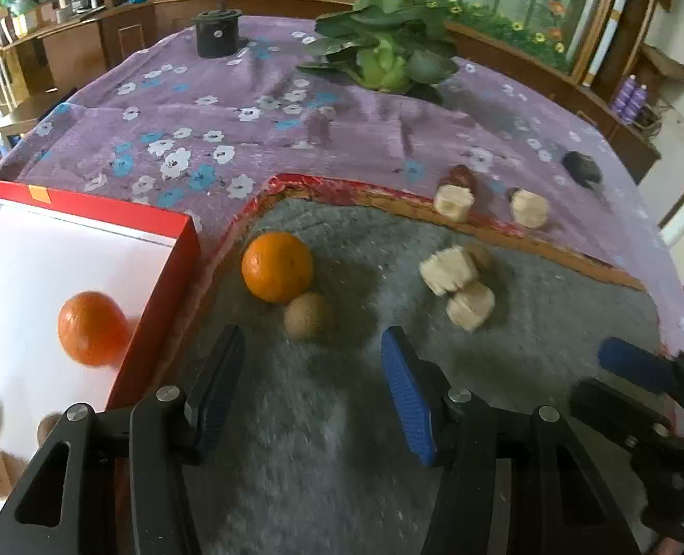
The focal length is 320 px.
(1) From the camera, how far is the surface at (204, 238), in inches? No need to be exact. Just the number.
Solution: 7
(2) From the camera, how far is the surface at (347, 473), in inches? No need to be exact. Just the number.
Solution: 5
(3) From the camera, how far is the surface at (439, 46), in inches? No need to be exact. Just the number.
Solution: 10
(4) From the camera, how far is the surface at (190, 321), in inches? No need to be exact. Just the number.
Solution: 5
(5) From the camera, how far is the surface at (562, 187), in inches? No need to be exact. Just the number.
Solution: 11
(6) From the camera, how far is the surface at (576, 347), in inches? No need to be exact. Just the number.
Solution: 7
